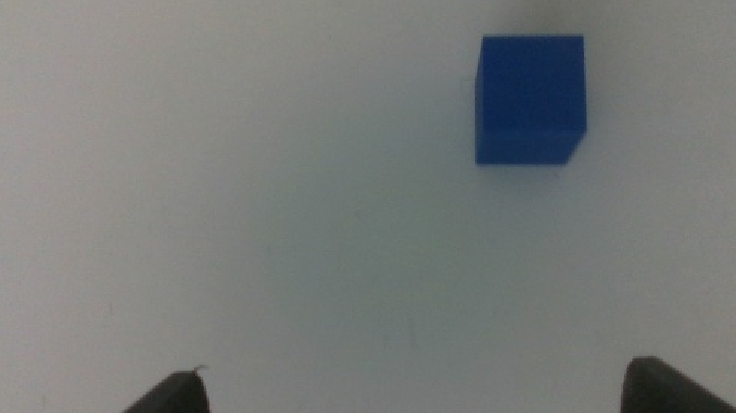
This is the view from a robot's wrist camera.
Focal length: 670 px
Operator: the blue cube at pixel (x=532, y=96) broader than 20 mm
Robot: yes
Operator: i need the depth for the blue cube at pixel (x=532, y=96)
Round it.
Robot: 13 in
